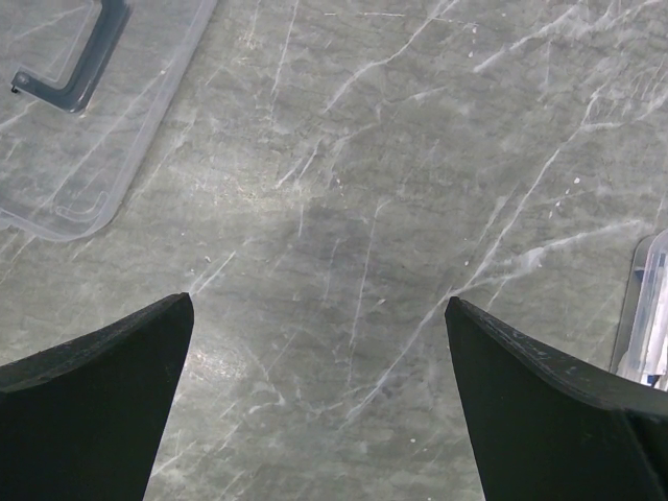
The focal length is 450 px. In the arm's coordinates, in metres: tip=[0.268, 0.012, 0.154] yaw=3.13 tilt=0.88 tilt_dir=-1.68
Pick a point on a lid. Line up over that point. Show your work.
Lid: at (37, 82)
Where the gripper would land: (302, 277)
Error right in the picture ~ -0.159 m
Error up in the picture ~ 0.117 m
Picture right, in the arm's axes = (cos(yaw), sin(yaw)) = (cos(3.13), sin(3.13)) = (-1.000, 0.012)
Picture up, in the arm's axes = (-sin(yaw), cos(yaw)) = (-0.012, -1.000)
Move = error right * picture right + error up * picture up = -0.159 * (-1.000, 0.012) + 0.117 * (-0.012, -1.000) = (0.158, -0.119) m
Target = tip + move = (0.268, 0.012) + (0.158, -0.119) = (0.426, -0.107) m
Distance to move = sqrt(0.158**2 + (-0.119)**2) = 0.198 m
Lined up before the move (within 0.02 m)? 0.198 >= 0.02, so no
